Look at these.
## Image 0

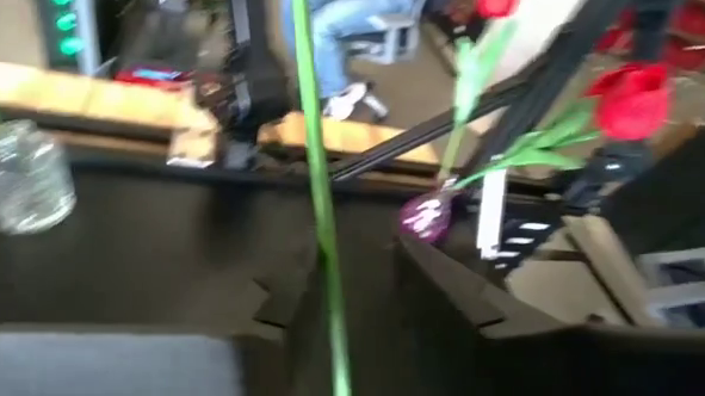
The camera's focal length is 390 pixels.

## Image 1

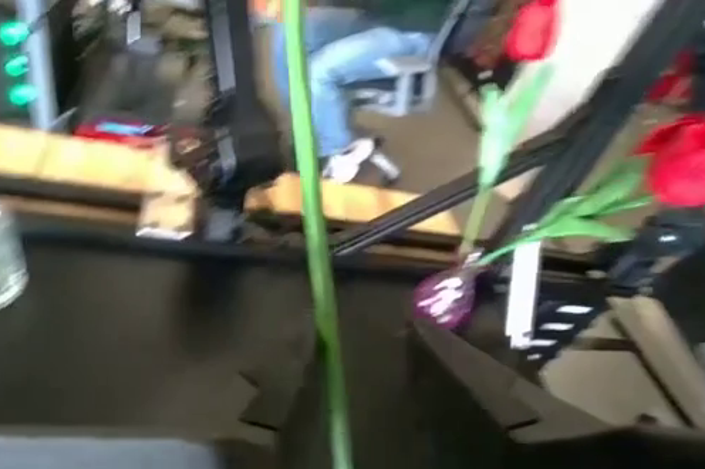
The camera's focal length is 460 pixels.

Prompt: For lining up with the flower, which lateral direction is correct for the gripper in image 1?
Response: Right

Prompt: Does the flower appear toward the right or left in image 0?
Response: Right

